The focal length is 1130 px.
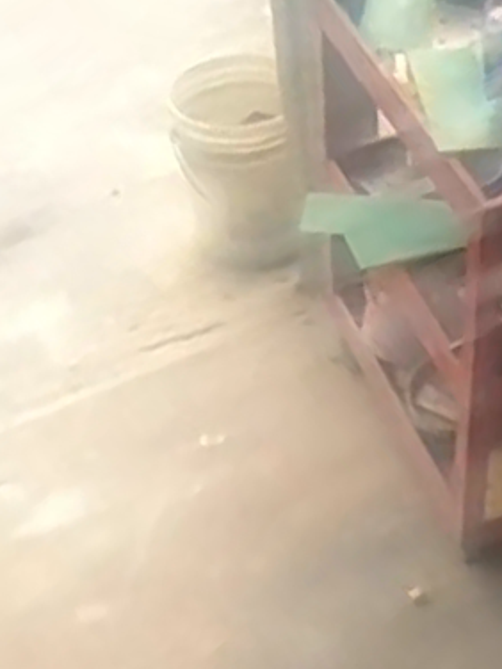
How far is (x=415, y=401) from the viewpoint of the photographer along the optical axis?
1795 mm

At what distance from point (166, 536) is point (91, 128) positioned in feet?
3.875

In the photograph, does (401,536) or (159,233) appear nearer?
(401,536)

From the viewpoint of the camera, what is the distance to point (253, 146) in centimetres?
220.3

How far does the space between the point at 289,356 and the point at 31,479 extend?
528mm

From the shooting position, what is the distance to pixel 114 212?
2541 millimetres

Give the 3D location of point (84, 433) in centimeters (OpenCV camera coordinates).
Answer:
(-30.6, 18.3, 209.3)

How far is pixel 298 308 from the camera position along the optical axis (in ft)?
7.399

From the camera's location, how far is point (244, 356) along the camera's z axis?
217.3 cm

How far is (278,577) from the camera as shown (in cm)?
179.2

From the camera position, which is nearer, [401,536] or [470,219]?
[470,219]

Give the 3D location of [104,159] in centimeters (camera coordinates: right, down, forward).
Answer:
(-33.5, -39.9, 264.8)

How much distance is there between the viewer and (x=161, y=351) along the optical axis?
2.221m

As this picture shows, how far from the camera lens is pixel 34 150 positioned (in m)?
2.725

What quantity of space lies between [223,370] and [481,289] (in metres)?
0.805

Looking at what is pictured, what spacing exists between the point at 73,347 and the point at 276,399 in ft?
1.454

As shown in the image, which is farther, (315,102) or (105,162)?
(105,162)

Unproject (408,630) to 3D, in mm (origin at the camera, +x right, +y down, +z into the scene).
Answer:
(239, 450, 1680)

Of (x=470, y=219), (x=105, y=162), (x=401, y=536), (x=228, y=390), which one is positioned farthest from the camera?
(x=105, y=162)

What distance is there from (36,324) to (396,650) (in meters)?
1.045

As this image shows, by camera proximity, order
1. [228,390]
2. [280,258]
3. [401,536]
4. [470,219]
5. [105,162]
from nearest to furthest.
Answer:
[470,219] → [401,536] → [228,390] → [280,258] → [105,162]

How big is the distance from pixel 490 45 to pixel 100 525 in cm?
100.3

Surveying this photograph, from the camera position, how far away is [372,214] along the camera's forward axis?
170.9 centimetres
